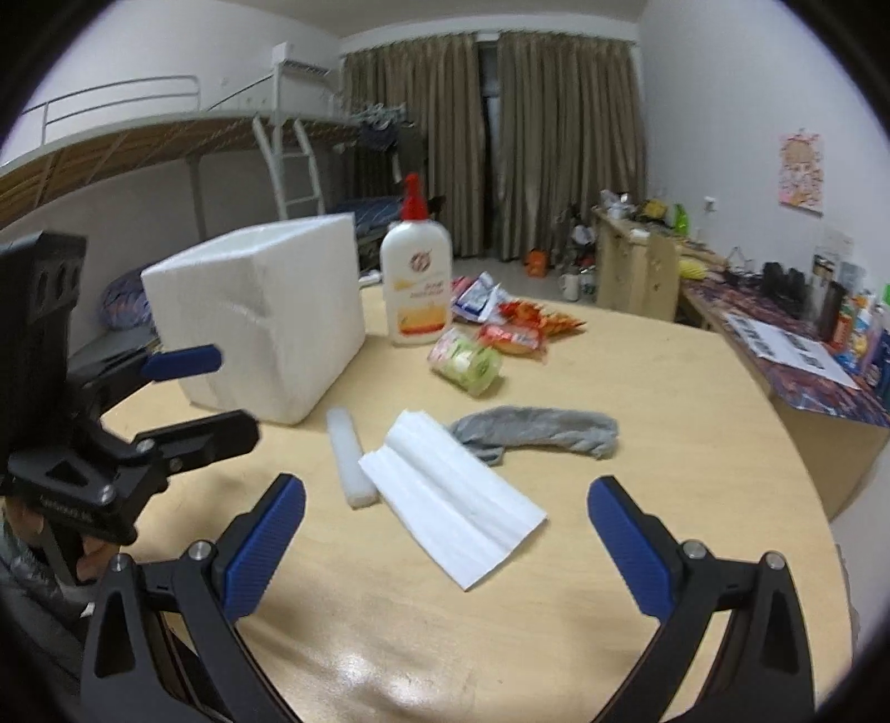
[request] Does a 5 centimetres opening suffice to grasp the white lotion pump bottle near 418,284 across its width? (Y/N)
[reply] N.
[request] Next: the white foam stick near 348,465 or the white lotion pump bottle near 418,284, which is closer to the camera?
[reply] white foam stick
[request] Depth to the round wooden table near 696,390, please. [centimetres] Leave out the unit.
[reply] 32.0
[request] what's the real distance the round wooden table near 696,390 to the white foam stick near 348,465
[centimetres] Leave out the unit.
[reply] 37.7
